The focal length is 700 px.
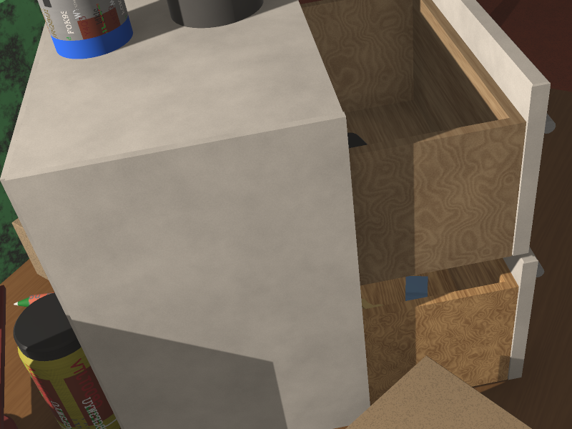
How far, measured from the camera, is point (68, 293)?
475mm

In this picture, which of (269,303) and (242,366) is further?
(242,366)

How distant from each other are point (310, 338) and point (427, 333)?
102 mm

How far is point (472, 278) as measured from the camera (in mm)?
652

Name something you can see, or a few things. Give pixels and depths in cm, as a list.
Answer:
- cube (416, 287): 69.4 cm
- jar (61, 367): 56.8 cm

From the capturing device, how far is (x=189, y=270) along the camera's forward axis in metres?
0.48

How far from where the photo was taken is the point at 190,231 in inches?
17.98

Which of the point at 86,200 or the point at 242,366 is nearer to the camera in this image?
the point at 86,200

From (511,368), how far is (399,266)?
178mm

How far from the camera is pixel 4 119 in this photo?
106.7 centimetres

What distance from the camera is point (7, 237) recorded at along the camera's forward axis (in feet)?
3.70

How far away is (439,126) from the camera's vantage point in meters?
0.63

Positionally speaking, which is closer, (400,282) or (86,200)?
(86,200)

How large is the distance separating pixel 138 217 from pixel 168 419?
8.44 inches

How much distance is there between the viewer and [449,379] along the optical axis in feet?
1.79

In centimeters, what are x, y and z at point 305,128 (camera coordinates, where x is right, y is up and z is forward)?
(1.2, 5.1, 42.0)

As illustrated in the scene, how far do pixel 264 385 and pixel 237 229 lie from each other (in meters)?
0.17

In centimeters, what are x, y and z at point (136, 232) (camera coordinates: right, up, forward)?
(-9.6, -1.2, 45.1)
